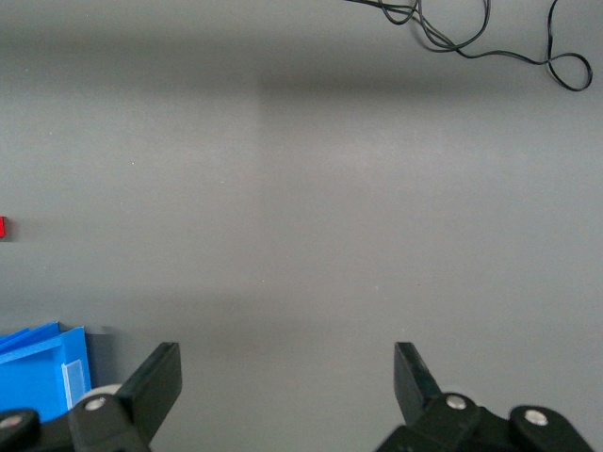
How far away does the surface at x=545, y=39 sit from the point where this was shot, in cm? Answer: 56.6 cm.
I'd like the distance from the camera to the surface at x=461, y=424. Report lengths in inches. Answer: 3.7 in.
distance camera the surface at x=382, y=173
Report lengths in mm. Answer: 597 mm.
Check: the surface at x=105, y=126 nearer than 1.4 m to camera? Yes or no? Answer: Yes.
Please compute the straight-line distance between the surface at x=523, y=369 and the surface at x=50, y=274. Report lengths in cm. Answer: 84.0 cm.
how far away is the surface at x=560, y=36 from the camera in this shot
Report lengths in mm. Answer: 567 mm.
